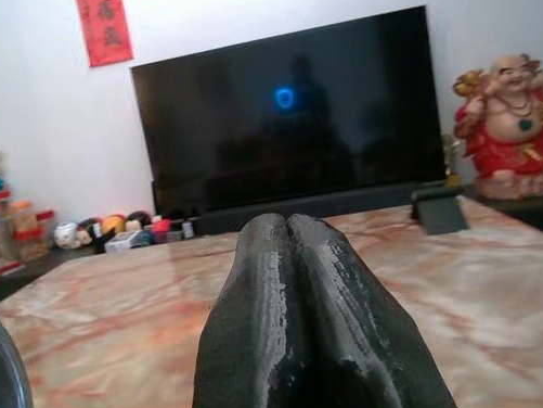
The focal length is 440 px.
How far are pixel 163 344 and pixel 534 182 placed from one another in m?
1.302

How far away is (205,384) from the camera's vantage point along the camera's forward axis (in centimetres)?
6.2

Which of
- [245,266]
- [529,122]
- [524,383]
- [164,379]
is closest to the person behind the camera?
[245,266]

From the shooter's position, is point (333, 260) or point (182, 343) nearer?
point (333, 260)

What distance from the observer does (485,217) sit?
74.7 centimetres

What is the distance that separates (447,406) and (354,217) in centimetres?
83.7

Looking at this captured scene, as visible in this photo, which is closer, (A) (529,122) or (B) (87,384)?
(B) (87,384)

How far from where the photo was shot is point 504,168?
1426 mm

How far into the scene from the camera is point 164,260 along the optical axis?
821mm

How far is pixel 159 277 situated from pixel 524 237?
21.43 inches

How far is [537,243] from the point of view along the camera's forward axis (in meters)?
0.591

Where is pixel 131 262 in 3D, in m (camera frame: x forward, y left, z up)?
(0.857, 0.276, -0.113)

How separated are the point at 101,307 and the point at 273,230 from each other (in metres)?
0.616

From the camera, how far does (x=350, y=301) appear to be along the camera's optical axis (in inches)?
2.64

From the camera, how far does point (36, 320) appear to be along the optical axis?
2.070ft

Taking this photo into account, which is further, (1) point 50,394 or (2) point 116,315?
(2) point 116,315

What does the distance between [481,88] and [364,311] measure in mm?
1571

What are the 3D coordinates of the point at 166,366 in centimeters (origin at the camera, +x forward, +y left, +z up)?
(43.9, 10.5, -16.0)

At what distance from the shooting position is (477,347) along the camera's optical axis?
385 mm

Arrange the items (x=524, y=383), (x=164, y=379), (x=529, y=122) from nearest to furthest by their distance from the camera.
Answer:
(x=524, y=383)
(x=164, y=379)
(x=529, y=122)

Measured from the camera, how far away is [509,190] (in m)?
1.395

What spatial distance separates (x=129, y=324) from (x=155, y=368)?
13.3cm

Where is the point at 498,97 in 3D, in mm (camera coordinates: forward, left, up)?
(1424, -716, 341)
